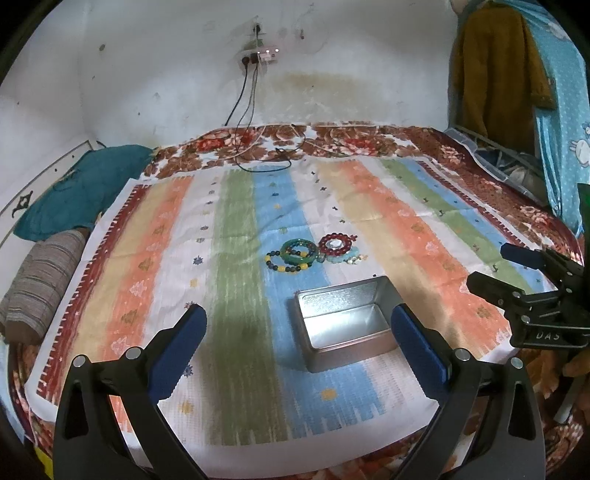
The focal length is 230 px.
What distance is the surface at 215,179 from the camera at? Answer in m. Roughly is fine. About 0.69 m
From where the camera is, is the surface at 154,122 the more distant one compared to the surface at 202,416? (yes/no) Yes
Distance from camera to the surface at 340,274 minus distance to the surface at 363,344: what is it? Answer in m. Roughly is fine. About 0.16 m
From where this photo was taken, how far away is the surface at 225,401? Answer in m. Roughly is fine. About 0.22 m
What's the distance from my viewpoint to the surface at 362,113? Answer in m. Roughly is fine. About 0.99 m
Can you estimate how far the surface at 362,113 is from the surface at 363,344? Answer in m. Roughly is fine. About 1.12 m
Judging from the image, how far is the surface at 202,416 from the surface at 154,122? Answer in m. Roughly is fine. About 1.16 m
